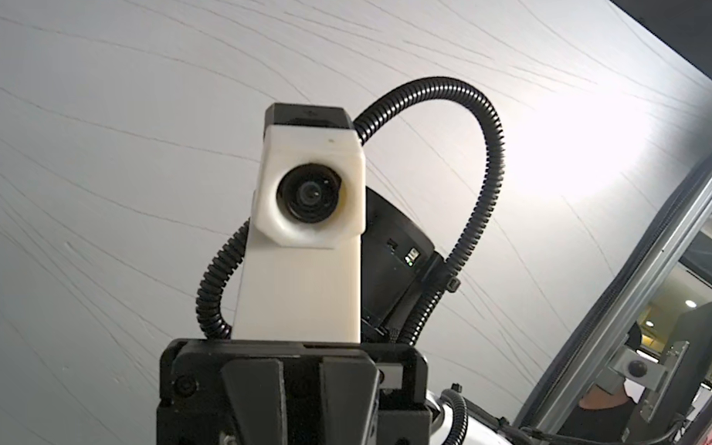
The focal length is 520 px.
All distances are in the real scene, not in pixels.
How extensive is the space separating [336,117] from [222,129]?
21.45 inches

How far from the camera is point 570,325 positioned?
77.1 centimetres

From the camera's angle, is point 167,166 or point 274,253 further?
point 167,166

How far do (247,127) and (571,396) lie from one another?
1.902 ft

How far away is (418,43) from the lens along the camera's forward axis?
2.347 ft

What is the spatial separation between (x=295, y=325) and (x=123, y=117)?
0.587 m

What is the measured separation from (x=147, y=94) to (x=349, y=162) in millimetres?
599

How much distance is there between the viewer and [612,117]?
752 mm

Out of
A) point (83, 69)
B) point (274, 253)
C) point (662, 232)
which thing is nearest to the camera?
point (274, 253)

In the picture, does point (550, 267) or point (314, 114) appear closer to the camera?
point (314, 114)

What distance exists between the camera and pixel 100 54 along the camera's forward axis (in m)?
0.672

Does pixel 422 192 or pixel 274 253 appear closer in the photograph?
pixel 274 253

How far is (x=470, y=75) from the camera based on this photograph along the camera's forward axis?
2.381 feet

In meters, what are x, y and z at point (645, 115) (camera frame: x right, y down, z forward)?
(0.385, -0.129, 0.756)

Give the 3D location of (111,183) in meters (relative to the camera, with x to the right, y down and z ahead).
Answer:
(-0.329, -0.048, 0.684)

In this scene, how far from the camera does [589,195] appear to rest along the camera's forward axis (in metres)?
0.757

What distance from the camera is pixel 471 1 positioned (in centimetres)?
71.9

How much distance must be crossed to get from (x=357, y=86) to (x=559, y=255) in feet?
1.173

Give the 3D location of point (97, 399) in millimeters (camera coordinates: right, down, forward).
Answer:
(-375, 239, 701)

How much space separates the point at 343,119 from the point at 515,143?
600 millimetres

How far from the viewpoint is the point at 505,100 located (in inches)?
28.88

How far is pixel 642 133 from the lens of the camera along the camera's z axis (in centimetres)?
75.8

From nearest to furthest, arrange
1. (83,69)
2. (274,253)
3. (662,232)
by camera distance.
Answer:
(274,253), (83,69), (662,232)
